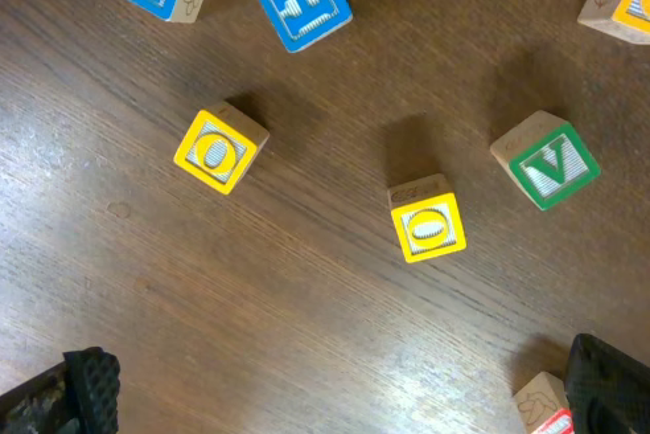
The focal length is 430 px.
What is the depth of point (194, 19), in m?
0.20
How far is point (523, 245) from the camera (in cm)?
23.6
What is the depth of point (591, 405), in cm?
8.0
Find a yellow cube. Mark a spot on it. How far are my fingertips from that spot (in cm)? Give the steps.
Where the fingertips would meet: pixel (323, 369), depth ≈ 9.5 cm
Yellow cube: pixel (423, 201), depth ≈ 19.9 cm
Forward = object depth − fingertip depth = 19.9 − 9.5 = 10.4 cm
Right of the fingertips ≈ 4.5 cm
Down from the fingertips ≈ -4.1 cm
Total distance = √(forward² + right² + down²) = √(10.4² + 4.5² + (-4.1)²) = 12.1 cm
